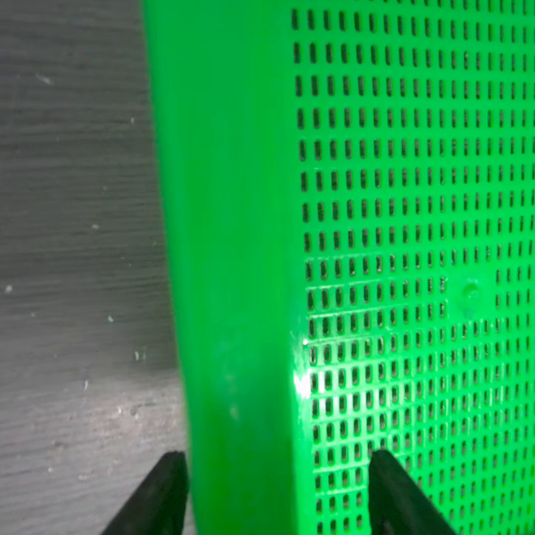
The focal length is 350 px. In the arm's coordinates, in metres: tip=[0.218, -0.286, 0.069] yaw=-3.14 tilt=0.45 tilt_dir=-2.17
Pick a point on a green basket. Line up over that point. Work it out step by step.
Green basket: pixel (458, 170)
Going straight down, the gripper lands at: (234, 387)
Offset right in the picture ≈ 0.103 m
Offset up in the picture ≈ 0.089 m
Picture right, in the arm's axes = (cos(yaw), sin(yaw)) = (cos(-3.14), sin(-3.14)) = (-1.000, -0.002)
Picture up, in the arm's axes = (-sin(yaw), cos(yaw)) = (0.002, -1.000)
Move = offset right × picture right + offset up × picture up = 0.103 × (-1.000, -0.002) + 0.089 × (0.002, -1.000) = (-0.103, -0.089) m
Target = tip + move = (0.218, -0.286) + (-0.103, -0.089) = (0.115, -0.375) m
Length of the move = √((-0.103)² + (-0.089)²) = 0.136 m
Already lined up (within 0.02 m)? 0.136 ≥ 0.02, so no
